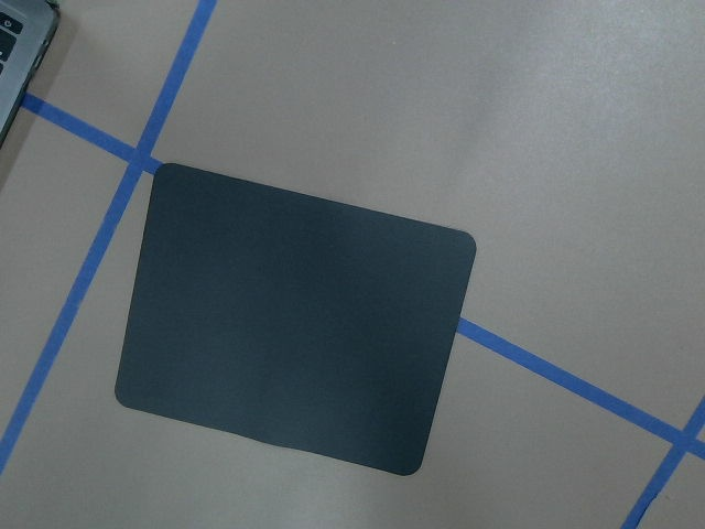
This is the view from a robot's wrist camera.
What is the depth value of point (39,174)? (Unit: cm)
approximately 33.0cm
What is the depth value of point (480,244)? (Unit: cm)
approximately 32.3cm
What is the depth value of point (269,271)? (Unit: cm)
approximately 33.0cm
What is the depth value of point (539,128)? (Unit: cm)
approximately 31.5cm
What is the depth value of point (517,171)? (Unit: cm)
approximately 31.8cm
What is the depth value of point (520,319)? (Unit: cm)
approximately 32.7cm
